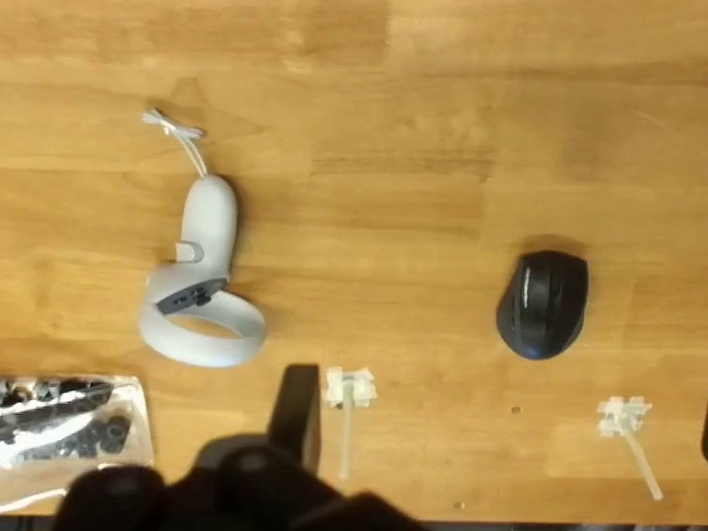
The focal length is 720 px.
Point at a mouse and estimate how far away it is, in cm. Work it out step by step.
Position in the image: (543, 306)
Opposite edges: (533, 359), (551, 249)
Apparent span = sqrt((551 - 533)**2 + (359 - 249)**2) = 111 px
Actual span ~ 9.2 cm
Depth = focal length * actual span / apparent span = 720 * 9.2 / 111 = 59.7 cm
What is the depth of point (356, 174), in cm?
53.8
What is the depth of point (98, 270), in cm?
58.3
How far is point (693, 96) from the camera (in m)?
0.51
